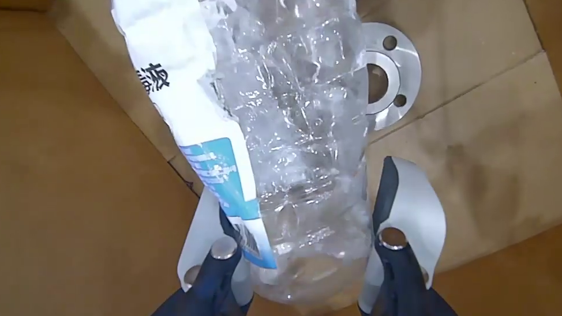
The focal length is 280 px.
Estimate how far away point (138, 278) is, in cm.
14.4
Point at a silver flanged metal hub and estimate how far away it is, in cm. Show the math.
Position in the image: (392, 57)
Endpoints: (391, 26), (395, 122)
Size in pixels = √((395 - 391)² + (122 - 26)²) = 96 px
Real size ≈ 5.2 cm
Distance = focal length × real size / size in pixels = 280 × 5.2 / 96 = 15.2 cm
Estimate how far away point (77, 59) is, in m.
0.169
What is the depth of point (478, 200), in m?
0.177
